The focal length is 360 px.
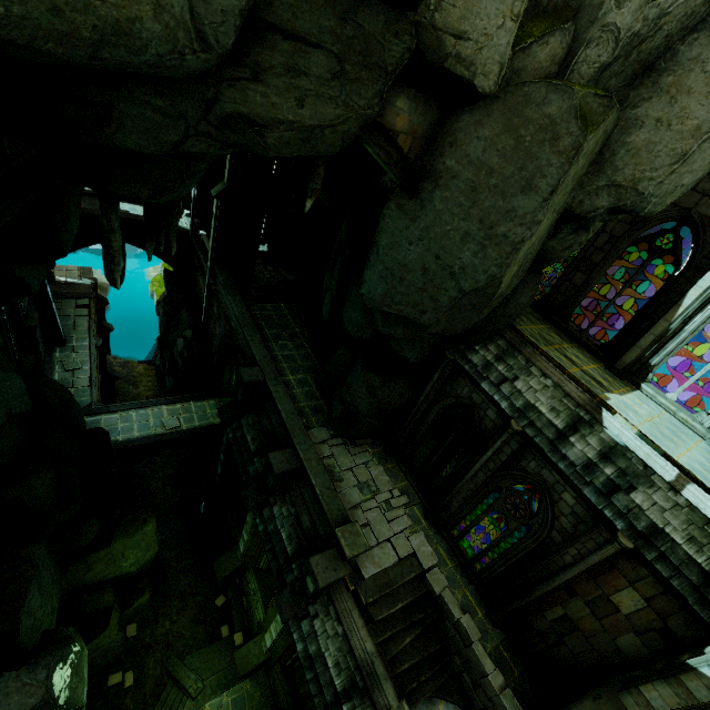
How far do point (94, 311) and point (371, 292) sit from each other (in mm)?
25178

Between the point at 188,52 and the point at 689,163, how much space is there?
376 inches

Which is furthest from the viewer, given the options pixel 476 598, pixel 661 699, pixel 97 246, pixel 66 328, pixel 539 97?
pixel 97 246

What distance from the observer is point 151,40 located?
3.78 metres

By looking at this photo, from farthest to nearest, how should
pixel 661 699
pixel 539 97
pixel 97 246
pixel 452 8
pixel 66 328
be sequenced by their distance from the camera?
pixel 97 246 → pixel 66 328 → pixel 661 699 → pixel 539 97 → pixel 452 8

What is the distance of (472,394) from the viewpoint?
12.2 m

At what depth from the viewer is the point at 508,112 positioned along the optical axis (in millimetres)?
7254

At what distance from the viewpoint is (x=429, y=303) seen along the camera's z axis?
34.0 feet

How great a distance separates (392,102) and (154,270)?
44.0 metres

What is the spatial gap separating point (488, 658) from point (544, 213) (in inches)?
501

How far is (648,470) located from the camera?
8.96 m

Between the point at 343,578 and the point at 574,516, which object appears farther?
the point at 343,578

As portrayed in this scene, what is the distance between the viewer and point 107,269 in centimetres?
2850

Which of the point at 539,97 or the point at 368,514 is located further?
the point at 368,514

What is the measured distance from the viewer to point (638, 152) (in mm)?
7676

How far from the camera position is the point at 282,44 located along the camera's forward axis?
17.5 feet

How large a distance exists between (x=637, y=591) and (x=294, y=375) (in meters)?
14.2

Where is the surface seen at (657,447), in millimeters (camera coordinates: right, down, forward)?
(7684, 2355, 9023)

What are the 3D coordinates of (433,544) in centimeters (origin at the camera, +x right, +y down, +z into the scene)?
(290, 701, 1316)

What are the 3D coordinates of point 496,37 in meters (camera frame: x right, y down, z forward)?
(2.49, -5.60, 6.26)

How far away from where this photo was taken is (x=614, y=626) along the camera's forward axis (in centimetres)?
906

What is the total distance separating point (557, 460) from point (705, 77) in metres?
8.90

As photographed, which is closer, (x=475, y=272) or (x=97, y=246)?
(x=475, y=272)
